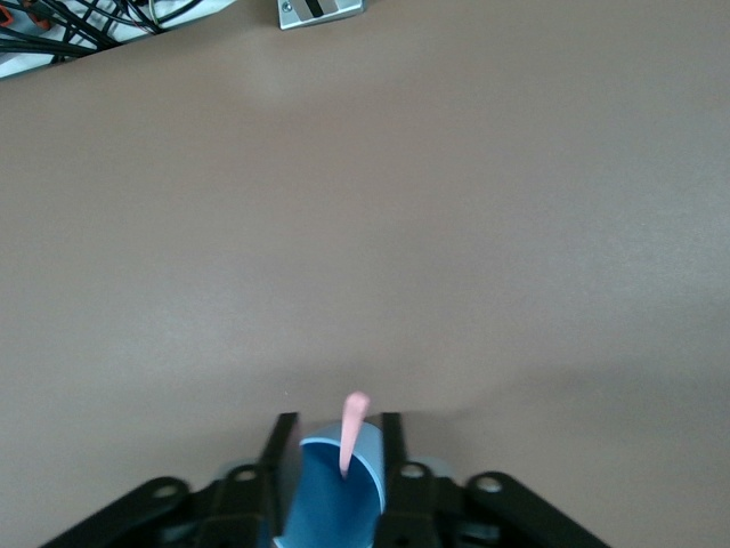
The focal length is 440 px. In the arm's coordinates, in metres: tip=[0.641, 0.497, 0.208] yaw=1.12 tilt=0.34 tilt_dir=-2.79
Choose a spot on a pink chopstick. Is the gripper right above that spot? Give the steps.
Pink chopstick: at (349, 434)
Going straight down, the gripper lands at: (415, 375)
Gap right in the picture ≈ -0.023 m
Gap up in the picture ≈ -0.021 m
Picture right, in the arm's axes = (cos(yaw), sin(yaw)) = (cos(1.12), sin(1.12)) = (0.436, 0.900)
Picture up, in the arm's axes = (-sin(yaw), cos(yaw)) = (-0.900, 0.436)
Move = gap right × picture right + gap up × picture up = -0.023 × (0.436, 0.900) + (-0.021) × (-0.900, 0.436) = (0.009, -0.030) m
Goal = tip + move = (0.641, 0.497) + (0.009, -0.030) = (0.650, 0.467) m
Distance to move = √(0.009² + (-0.030)²) = 0.031 m
Lined up (within 0.02 m)? 0.031 ≥ 0.02, so no
